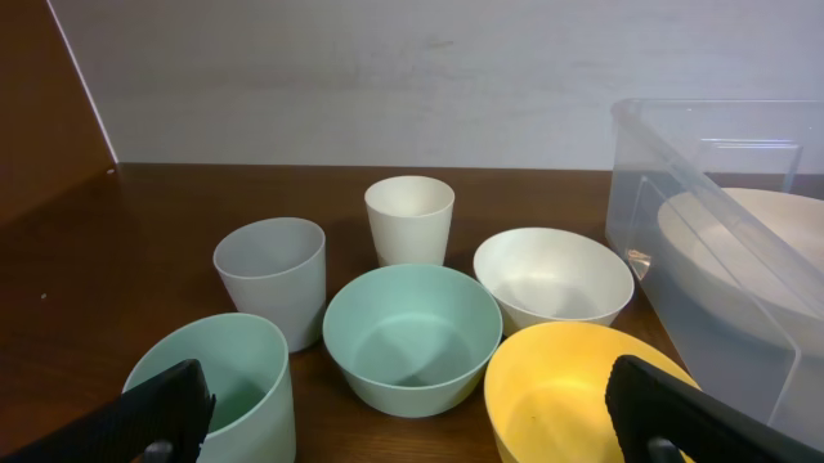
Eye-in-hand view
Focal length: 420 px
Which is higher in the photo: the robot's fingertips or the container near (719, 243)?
the container near (719, 243)
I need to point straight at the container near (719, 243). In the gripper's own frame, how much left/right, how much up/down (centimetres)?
17.5 cm right, then 3.8 cm down
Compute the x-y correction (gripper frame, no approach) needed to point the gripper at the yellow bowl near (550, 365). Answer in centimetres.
9.2 cm right, then 13.0 cm down
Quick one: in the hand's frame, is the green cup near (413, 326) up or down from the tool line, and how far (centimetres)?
14.1 cm down
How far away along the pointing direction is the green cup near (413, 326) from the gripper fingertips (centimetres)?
19.5 cm
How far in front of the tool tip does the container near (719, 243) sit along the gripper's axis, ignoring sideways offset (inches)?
5.5 in
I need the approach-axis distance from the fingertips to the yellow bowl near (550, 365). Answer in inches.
5.5 in
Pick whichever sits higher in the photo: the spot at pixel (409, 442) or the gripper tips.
the gripper tips
